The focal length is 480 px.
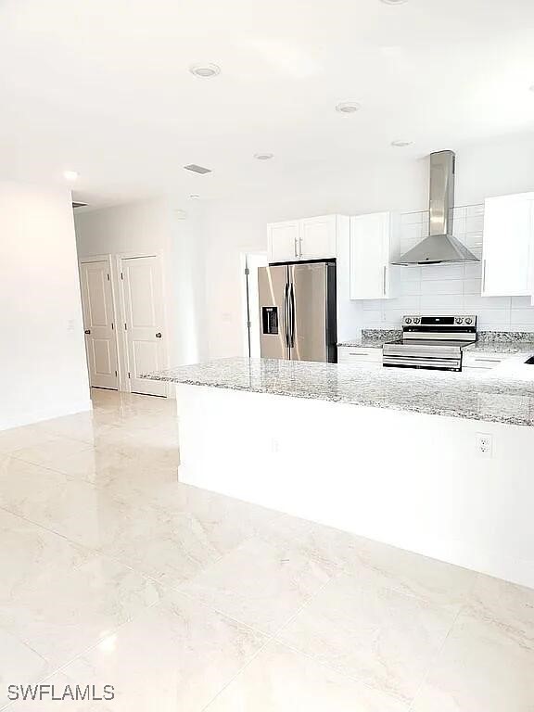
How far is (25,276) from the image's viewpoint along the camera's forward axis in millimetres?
5301

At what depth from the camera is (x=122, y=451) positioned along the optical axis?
437 centimetres

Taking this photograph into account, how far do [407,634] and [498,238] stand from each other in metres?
3.54

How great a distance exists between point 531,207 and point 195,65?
3.03 m

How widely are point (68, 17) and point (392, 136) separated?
9.00 feet

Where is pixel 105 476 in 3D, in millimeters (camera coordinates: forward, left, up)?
(3787, 1264, -945)

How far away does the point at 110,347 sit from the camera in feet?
23.8

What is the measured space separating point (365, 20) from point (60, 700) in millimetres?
3172

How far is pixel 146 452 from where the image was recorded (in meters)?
4.33

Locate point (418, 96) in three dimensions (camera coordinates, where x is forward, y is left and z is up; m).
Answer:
(3.30, -1.03, 1.76)

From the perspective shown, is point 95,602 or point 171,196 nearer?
point 95,602

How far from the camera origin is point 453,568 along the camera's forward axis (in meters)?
2.42

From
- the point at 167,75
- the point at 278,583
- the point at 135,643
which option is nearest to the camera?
the point at 135,643

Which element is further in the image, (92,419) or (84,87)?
(92,419)

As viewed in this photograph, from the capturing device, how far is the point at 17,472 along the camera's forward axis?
393 cm

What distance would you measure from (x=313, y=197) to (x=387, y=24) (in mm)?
3275

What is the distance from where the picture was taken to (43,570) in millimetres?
2502

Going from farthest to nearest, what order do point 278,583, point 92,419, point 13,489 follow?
point 92,419 > point 13,489 > point 278,583

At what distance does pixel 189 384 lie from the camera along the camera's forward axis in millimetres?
3193

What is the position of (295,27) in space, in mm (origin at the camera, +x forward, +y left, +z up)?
(2438, -142, 1652)

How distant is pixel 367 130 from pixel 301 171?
60.0 inches

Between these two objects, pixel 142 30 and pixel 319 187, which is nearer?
pixel 142 30

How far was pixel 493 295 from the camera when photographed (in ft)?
14.5
